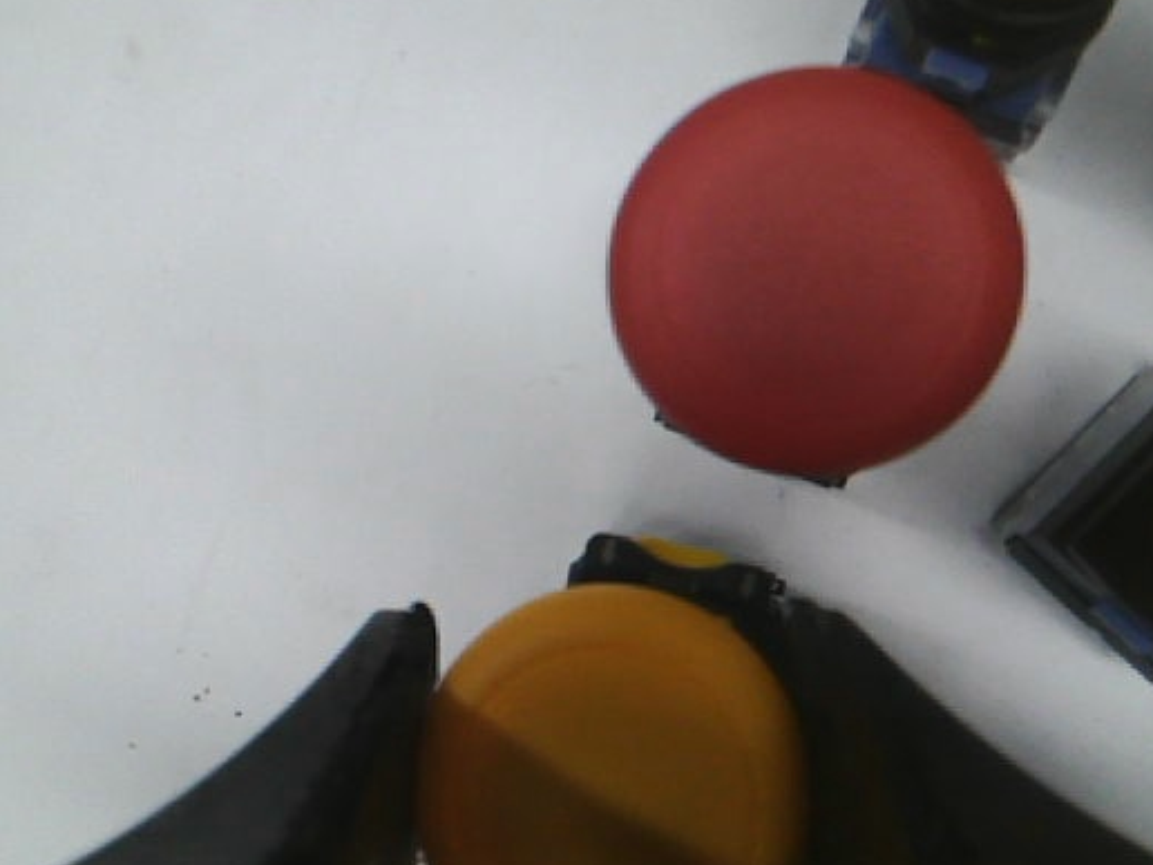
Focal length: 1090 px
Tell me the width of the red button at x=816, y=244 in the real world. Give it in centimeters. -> approx. 3.7 centimeters
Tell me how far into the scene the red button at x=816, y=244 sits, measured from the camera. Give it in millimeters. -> approx. 101 millimeters
